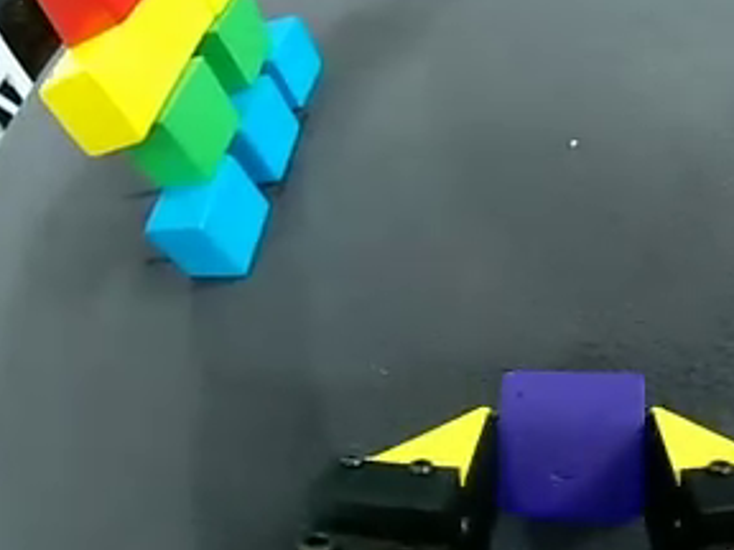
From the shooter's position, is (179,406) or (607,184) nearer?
(607,184)

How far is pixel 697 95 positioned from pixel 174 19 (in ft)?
0.613

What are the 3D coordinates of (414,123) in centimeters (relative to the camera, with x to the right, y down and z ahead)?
(1.7, -5.8, 20.1)

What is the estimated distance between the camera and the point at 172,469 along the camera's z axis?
16.9cm

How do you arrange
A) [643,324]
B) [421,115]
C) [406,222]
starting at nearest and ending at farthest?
[643,324] < [406,222] < [421,115]

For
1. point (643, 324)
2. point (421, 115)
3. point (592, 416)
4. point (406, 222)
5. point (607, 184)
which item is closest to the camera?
point (592, 416)

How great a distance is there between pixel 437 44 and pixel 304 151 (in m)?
0.075

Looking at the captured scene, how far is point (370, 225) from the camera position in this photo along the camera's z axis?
0.603 ft

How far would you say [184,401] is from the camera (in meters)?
0.179

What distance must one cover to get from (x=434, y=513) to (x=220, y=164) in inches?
5.58

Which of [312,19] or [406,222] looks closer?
[406,222]

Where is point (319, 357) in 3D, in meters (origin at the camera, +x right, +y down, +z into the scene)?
(-0.016, 0.025, 0.166)

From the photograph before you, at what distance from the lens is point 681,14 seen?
0.182 m

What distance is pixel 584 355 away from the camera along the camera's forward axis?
134mm

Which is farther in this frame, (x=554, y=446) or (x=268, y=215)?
(x=268, y=215)

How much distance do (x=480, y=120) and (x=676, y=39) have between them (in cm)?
9.1

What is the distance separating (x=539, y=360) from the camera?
0.139 meters

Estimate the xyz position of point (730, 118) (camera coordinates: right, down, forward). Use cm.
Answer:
(12.3, -5.4, 14.9)

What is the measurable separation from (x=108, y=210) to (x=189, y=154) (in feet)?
0.379

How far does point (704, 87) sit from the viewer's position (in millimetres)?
159

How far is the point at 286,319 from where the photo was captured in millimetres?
178

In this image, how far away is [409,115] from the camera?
204 mm

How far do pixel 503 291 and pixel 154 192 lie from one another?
17.6 centimetres
